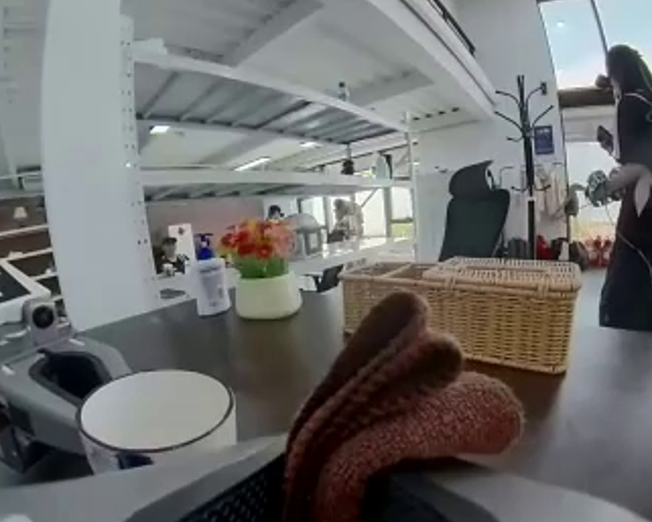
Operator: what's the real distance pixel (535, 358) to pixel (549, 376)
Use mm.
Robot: Approx. 25 mm
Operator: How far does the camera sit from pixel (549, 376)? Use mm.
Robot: Approx. 268 mm
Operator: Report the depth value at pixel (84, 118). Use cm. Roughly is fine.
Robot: Approx. 68 cm
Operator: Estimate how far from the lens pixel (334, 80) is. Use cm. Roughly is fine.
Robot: Approx. 345 cm
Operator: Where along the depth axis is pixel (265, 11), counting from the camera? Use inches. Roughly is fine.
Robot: Approx. 81 in
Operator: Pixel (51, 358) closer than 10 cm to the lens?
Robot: No
